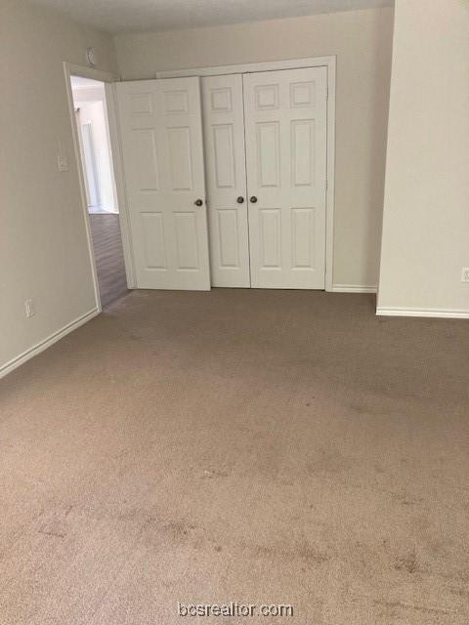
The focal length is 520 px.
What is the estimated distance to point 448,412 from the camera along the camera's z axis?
2.76m

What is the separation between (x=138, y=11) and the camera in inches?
156

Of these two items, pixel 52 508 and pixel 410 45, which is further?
pixel 410 45

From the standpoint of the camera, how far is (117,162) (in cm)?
509

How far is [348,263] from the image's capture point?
493 cm

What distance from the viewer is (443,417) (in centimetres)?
272

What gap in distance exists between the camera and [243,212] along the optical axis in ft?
16.6

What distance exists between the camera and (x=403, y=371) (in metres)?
3.27

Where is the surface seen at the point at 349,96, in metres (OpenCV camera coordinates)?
(1.00, -1.88, 4.51)

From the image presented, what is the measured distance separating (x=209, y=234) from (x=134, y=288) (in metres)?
1.00

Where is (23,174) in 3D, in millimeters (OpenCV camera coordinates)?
(-1474, -968, 3627)

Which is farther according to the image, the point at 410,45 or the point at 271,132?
the point at 271,132

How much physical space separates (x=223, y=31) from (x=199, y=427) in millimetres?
3635

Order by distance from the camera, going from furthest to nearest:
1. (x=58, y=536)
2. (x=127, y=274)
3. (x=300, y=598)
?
(x=127, y=274) > (x=58, y=536) > (x=300, y=598)

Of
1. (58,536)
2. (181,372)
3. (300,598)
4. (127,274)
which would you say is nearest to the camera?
(300,598)

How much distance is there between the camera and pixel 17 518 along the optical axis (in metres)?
2.10

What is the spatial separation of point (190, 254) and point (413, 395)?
2883mm

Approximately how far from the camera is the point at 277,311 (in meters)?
4.55

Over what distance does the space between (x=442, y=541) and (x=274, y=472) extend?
74 centimetres

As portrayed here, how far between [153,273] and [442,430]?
3.50 m

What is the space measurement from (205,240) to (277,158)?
40.9 inches

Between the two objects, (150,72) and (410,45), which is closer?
(410,45)

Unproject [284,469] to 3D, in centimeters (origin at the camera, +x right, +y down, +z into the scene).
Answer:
(23, 71, 235)
